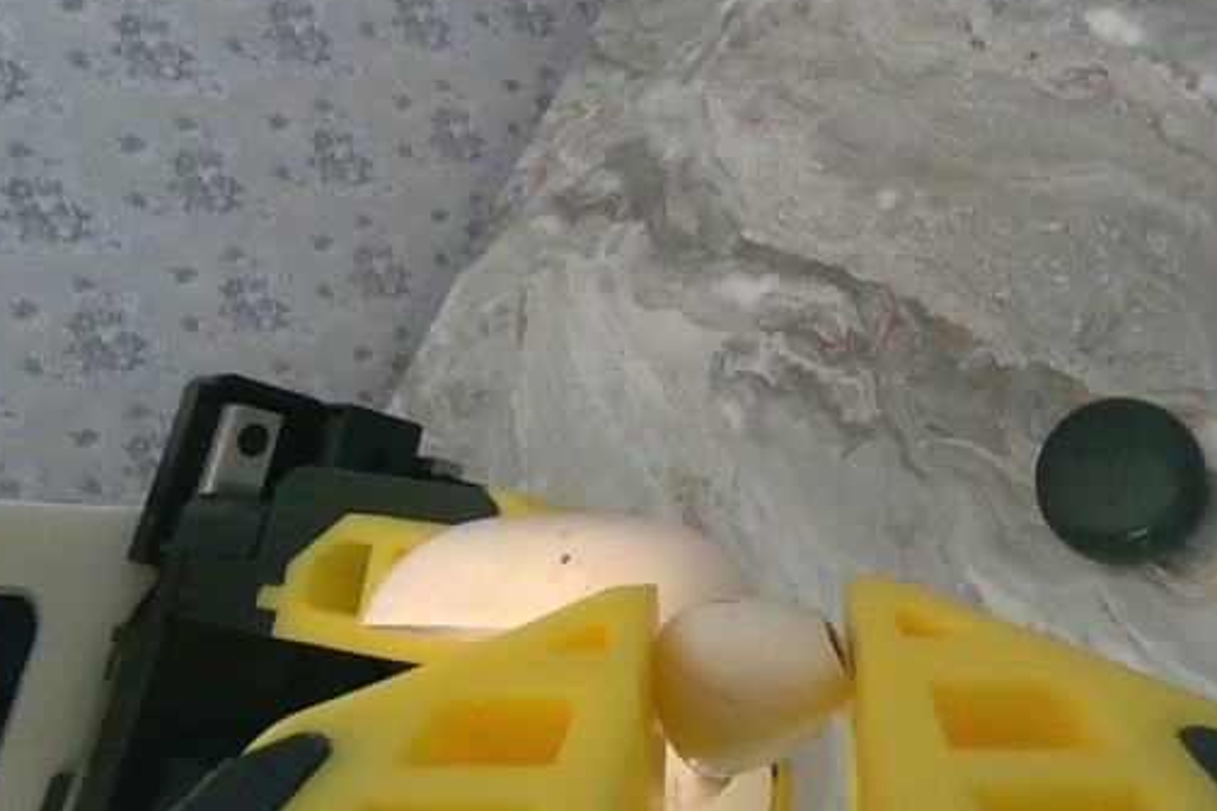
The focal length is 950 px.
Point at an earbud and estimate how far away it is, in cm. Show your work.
Position in the image: (746, 669)
Opposite edges: (720, 602), (778, 756)
Span in pixels = sqrt((778 - 720)**2 + (756 - 602)**2) = 165 px
Real span ~ 1.4 cm
Distance from the camera = focal length * real span / span in pixels = 950 * 1.4 / 165 = 8.1 cm
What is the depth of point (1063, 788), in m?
0.06
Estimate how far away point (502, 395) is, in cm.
55.4
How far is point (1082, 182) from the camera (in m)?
0.35
